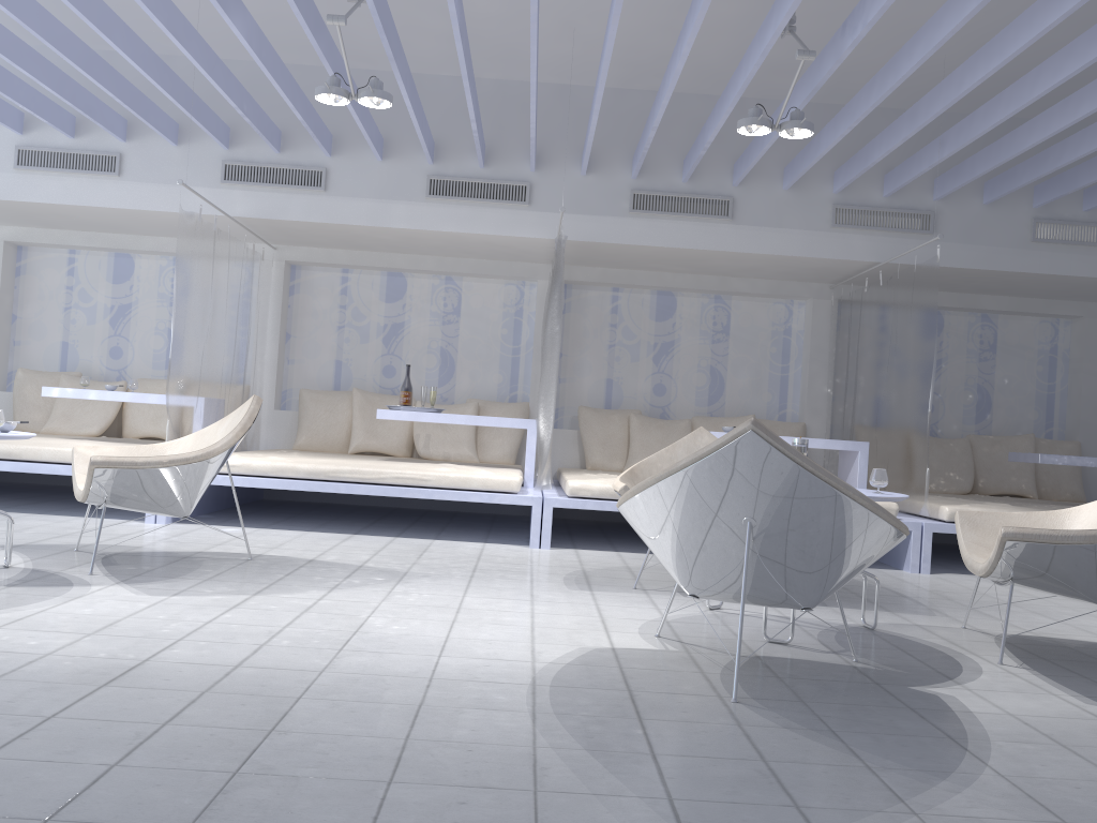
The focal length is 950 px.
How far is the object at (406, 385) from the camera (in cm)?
650.4
